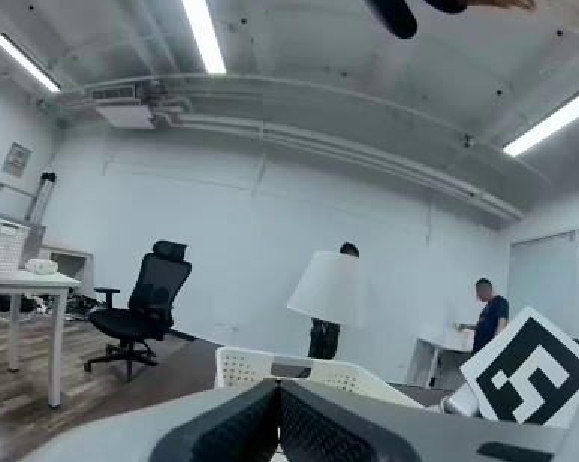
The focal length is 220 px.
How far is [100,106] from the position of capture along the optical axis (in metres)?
2.58

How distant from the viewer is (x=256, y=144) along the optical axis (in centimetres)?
321.6

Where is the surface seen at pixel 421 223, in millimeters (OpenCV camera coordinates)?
(1847, -148, 2974)

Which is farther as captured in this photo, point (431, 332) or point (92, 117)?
point (92, 117)

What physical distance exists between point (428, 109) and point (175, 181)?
3.71 m

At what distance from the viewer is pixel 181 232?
9.302 ft

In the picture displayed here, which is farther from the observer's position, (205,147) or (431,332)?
(205,147)

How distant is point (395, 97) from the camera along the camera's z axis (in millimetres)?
2849

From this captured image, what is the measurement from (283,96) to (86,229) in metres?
3.55

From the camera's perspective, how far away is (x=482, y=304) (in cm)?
265.5

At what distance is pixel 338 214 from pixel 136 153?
10.659 ft

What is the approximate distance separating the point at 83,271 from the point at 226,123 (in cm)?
298.9

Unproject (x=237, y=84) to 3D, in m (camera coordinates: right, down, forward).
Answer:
(-0.682, -2.041, 2.859)

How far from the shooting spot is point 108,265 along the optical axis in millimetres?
2679

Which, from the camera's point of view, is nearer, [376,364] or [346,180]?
[376,364]

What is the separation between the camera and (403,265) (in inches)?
110.53

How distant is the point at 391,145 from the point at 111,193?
13.819ft

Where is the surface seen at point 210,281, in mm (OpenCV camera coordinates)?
(-1005, 629, 2684)

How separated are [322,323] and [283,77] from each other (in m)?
3.34

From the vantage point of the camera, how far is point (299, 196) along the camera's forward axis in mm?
3013

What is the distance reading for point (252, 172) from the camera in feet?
10.13
